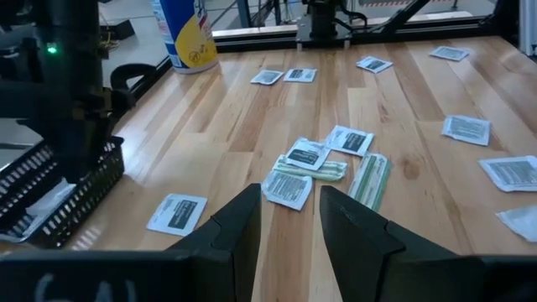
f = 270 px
Query: Suppose a detector swapped the horizontal pixel positions of the thin white packet at (465, 128) and the plain white packet at (308, 152), with x growing rightward. Would the x-value it gives the plain white packet at (308, 152) be too large or too small?
[1] too small [2] too large
Result: 2
Query: If a visual-servo error is the plain white packet at (308, 152)'s pixel position minus the thin white packet at (465, 128)'s, does the x part of that error point right or left?
[1] left [2] right
Result: 1
